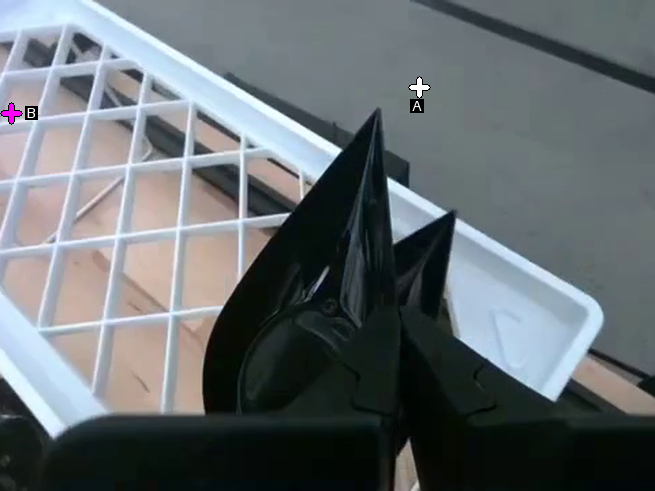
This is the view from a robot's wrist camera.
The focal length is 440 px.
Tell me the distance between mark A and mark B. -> around 145.7 centimetres
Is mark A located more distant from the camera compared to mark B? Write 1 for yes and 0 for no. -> 1
